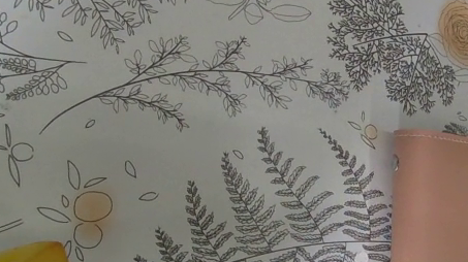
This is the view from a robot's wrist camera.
Do I correct left or right to get aligned with the closed card holder near x=447, y=244?
=> Going by the photo, right.
